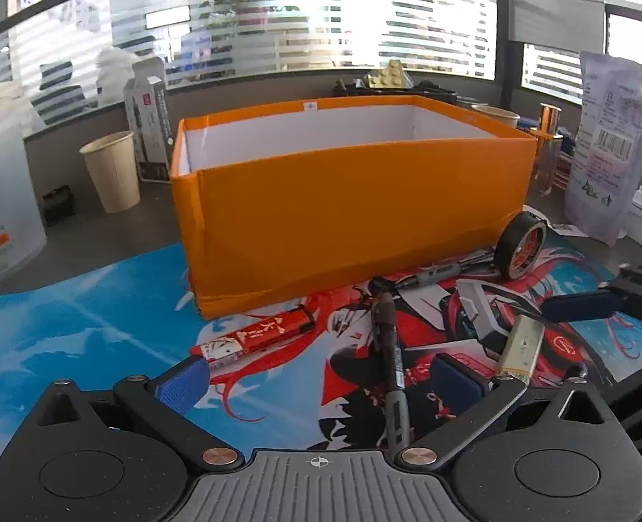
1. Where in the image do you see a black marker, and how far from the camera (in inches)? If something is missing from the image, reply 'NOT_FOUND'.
(390, 361), 6.9 in
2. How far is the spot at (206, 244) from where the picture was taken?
7.5 in
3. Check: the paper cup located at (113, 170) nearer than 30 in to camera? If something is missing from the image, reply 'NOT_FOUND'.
yes
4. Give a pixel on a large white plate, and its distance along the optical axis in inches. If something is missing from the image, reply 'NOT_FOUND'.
NOT_FOUND
